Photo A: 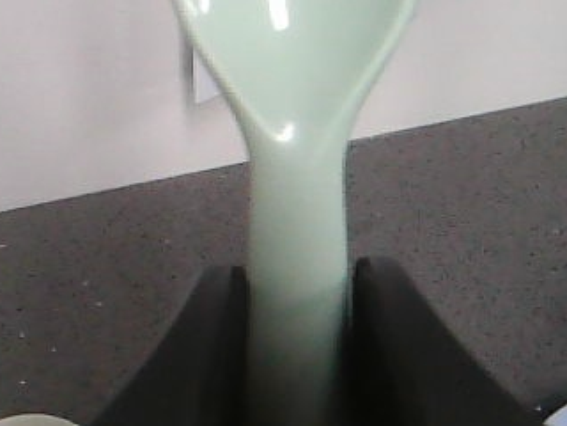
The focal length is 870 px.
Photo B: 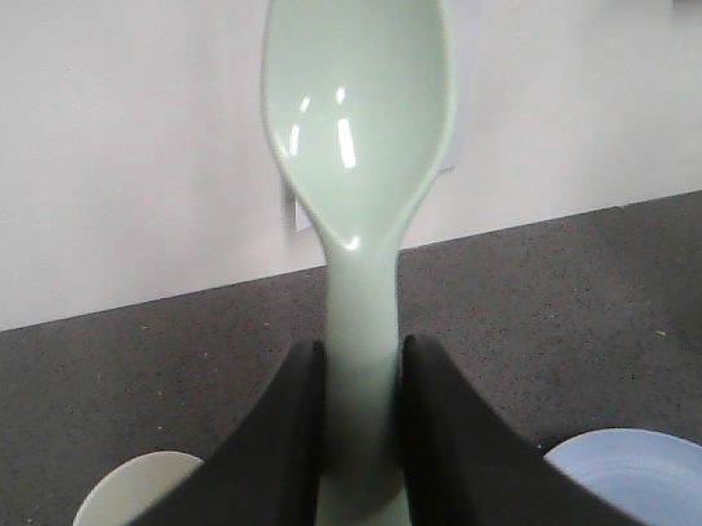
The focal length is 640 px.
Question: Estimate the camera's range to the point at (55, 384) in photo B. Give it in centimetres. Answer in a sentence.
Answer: Looking through the camera, the point at (55, 384) in photo B is about 59.0 centimetres away.

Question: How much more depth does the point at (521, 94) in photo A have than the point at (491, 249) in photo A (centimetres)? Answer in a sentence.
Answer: Measured from the camera, the point at (521, 94) in photo A sits behind the point at (491, 249) in photo A by 10.9 centimetres.

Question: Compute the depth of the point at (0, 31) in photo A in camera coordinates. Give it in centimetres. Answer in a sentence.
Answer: The camera sees the point at (0, 31) in photo A at a depth of 56.2 centimetres.

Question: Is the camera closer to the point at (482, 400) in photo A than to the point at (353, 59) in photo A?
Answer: Yes.

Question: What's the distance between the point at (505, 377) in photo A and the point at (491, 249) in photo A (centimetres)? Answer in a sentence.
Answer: The distance of the point at (505, 377) in photo A from the point at (491, 249) in photo A is about 10.7 centimetres.

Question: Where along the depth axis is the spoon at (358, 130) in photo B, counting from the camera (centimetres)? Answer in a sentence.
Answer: Looking through the camera, the spoon at (358, 130) in photo B is about 12.2 centimetres away.

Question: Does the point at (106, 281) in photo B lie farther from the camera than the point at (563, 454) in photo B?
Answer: Yes.

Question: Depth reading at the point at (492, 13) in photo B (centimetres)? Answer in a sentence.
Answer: Looking through the camera, the point at (492, 13) in photo B is about 58.0 centimetres away.

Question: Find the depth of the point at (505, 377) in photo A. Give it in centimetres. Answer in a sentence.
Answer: The camera sees the point at (505, 377) in photo A at a depth of 56.7 centimetres.

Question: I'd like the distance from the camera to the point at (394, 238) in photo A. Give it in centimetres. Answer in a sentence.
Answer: The z-distance from the camera to the point at (394, 238) in photo A is 64.9 centimetres.

